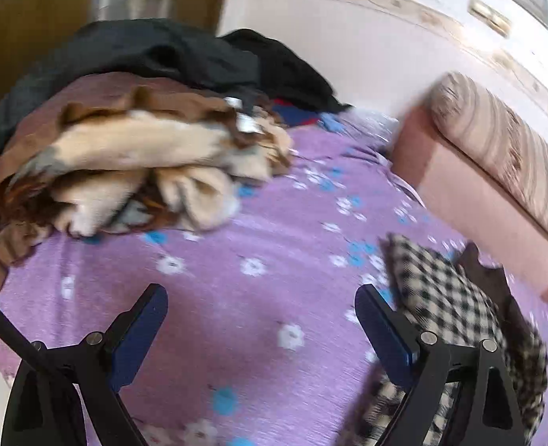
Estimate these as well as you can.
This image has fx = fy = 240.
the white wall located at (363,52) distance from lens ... 67.3 cm
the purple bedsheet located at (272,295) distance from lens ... 22.3 cm
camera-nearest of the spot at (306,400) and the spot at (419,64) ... the spot at (306,400)
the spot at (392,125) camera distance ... 66.8 cm
